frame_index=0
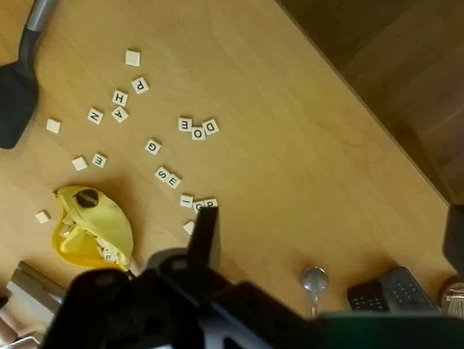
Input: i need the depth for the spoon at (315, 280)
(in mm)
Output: 663 mm
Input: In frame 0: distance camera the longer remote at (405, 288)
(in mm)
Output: 618 mm
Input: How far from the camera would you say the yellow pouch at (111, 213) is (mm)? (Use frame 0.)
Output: 658 mm
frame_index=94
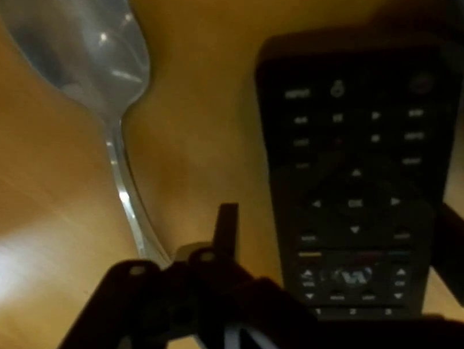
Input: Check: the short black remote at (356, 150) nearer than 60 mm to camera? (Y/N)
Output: N
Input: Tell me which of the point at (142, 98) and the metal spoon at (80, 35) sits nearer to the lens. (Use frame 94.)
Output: the metal spoon at (80, 35)
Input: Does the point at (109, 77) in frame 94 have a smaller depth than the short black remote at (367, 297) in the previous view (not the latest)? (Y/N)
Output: Y
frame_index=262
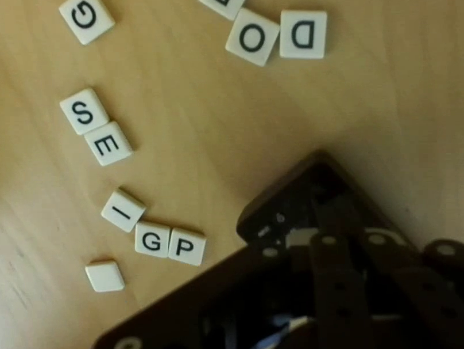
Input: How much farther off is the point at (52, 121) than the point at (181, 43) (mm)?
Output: 30 mm
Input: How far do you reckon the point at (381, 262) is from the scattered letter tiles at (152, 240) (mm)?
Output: 144 mm
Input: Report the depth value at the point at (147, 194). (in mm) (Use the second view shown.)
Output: 183 mm
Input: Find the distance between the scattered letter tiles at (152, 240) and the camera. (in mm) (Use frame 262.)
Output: 231 mm
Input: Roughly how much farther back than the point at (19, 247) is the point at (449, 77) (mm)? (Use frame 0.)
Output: 438 mm
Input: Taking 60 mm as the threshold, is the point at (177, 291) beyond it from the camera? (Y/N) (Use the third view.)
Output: Y
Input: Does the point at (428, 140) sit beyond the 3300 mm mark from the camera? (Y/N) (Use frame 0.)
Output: N
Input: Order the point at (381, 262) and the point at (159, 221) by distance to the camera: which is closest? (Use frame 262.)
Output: the point at (381, 262)
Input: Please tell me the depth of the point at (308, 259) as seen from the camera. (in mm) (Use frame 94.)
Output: 154 mm
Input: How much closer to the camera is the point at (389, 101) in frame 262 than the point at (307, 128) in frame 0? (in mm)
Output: 395 mm
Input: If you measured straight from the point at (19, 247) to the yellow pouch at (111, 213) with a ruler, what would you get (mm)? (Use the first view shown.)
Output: 247 mm
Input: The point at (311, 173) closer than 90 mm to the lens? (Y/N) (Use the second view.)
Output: N
